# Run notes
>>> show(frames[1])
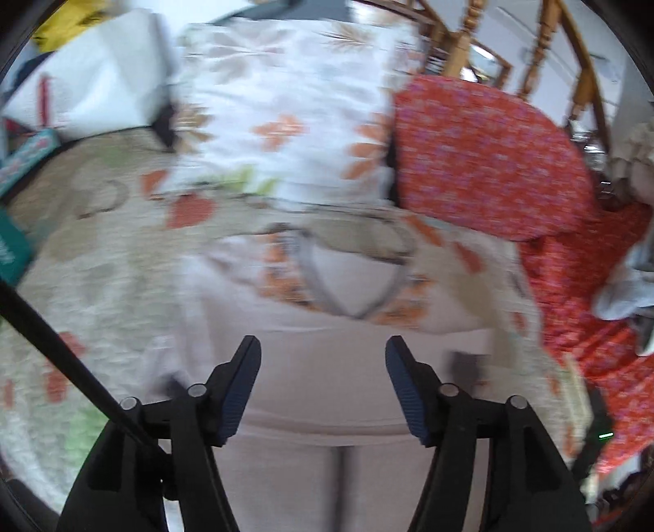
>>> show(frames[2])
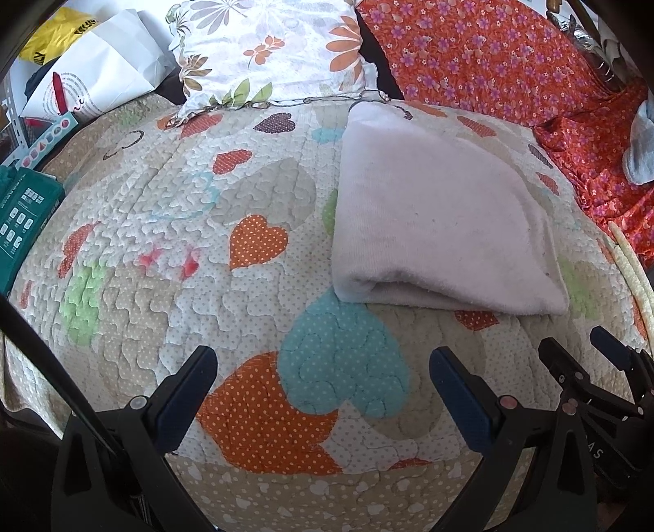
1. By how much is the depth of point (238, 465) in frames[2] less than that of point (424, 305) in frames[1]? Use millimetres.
220 millimetres
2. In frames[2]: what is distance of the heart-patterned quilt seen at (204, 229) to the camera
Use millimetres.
228 millimetres
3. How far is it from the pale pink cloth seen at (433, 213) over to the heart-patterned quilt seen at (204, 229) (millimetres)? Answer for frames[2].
211 millimetres
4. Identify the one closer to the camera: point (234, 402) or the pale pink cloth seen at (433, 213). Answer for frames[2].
point (234, 402)
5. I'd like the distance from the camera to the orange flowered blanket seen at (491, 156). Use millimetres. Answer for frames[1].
439 millimetres
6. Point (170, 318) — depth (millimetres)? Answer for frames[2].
169 millimetres
